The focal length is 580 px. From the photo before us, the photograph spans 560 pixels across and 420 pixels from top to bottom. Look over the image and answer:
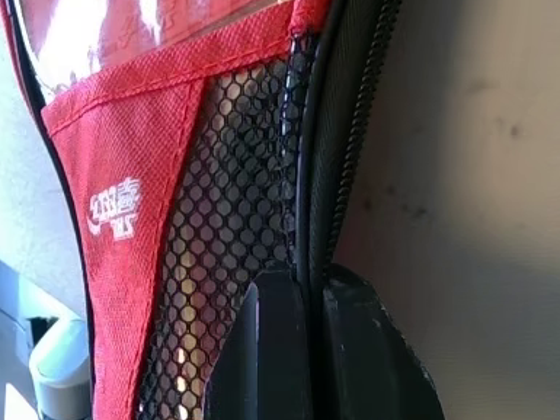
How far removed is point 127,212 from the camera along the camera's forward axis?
0.152 meters

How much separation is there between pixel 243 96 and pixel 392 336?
66 mm

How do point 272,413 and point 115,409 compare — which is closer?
point 272,413

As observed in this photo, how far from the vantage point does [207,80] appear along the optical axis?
0.139m

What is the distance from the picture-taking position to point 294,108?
118 millimetres

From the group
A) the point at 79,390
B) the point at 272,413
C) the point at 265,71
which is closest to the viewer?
the point at 272,413

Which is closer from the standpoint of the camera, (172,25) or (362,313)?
(362,313)

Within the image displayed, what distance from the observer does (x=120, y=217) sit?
6.06 inches

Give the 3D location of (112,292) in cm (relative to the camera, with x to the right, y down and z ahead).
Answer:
(-4.7, 2.3, 15.7)

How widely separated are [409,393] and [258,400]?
23 mm

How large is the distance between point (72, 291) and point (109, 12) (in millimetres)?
120

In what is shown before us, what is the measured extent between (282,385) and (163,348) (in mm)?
66

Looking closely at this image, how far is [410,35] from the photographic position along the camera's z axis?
135mm

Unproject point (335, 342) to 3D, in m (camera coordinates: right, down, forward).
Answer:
(0.009, 0.022, 0.095)

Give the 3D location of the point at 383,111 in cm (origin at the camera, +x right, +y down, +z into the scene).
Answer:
(2.5, -2.4, 14.0)

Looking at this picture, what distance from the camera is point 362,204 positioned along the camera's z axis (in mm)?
145

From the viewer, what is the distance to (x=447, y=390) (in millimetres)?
129

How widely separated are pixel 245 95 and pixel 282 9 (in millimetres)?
20

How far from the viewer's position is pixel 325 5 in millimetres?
112

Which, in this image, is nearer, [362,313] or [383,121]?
[362,313]

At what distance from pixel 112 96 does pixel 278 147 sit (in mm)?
58

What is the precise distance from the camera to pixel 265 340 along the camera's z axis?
0.095 metres

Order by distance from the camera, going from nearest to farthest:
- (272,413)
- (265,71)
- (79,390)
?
(272,413) → (265,71) → (79,390)
